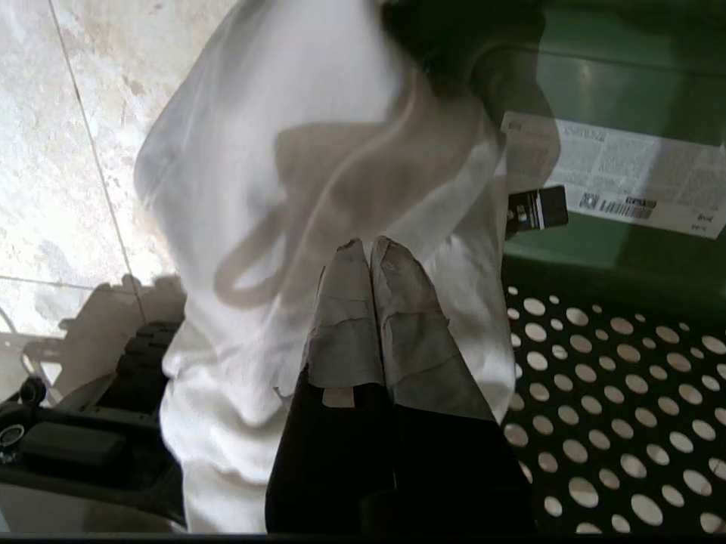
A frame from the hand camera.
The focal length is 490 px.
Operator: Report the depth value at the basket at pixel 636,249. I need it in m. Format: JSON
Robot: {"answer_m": 0.449}
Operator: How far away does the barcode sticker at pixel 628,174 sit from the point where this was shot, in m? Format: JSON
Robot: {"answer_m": 0.415}
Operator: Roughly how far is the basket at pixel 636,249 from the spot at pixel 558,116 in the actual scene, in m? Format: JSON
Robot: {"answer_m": 0.142}
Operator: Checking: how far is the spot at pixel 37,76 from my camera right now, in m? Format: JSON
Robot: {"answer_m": 0.442}
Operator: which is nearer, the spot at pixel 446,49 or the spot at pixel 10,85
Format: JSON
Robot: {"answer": "spot at pixel 446,49"}
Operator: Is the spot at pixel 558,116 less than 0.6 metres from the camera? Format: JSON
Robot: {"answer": true}
